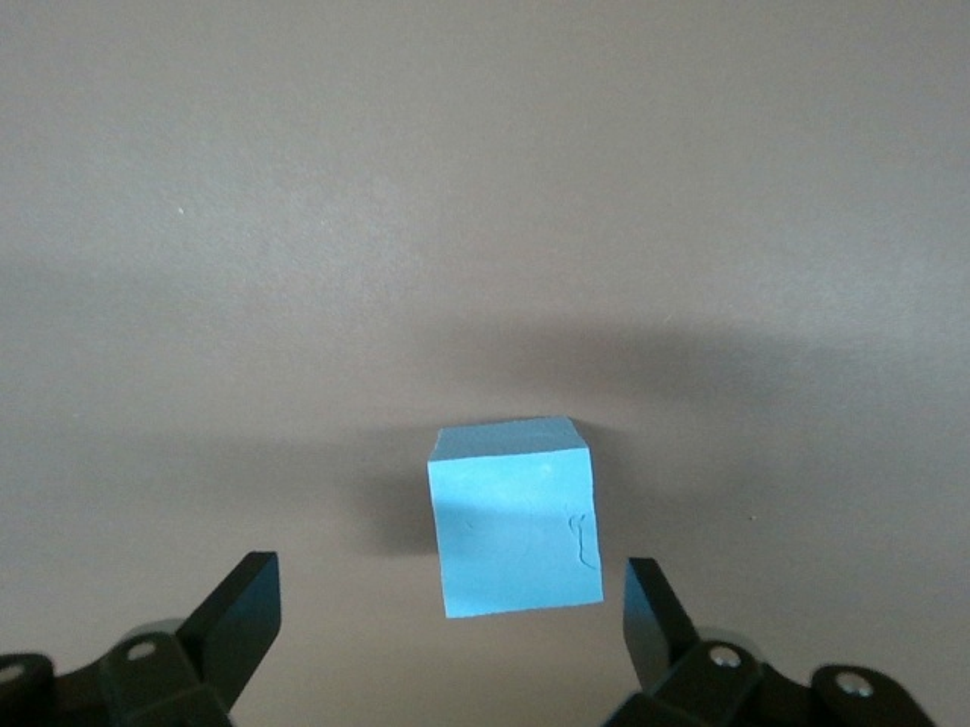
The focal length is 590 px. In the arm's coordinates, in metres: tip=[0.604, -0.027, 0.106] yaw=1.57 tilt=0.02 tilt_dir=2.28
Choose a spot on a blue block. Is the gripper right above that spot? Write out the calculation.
Blue block: pixel (510, 480)
Spot straight below the gripper: (459, 535)
Error right in the image ≈ 0.018 m
Error up in the image ≈ 0.019 m
Image right, in the arm's axes = (cos(yaw), sin(yaw)) = (cos(1.57), sin(1.57)) = (0.001, 1.000)
Image up, in the arm's axes = (-sin(yaw), cos(yaw)) = (-1.000, 0.001)
Move = error right * image right + error up * image up = 0.018 * (0.001, 1.000) + 0.019 * (-1.000, 0.001) = (-0.019, 0.018) m
New position = tip + move = (0.604, -0.027) + (-0.019, 0.018) = (0.585, -0.009) m
Length of the move = sqrt((-0.019)^2 + 0.018^2) = 0.026 m
Lined up (within 0.02 m)? 0.026 >= 0.02, so no
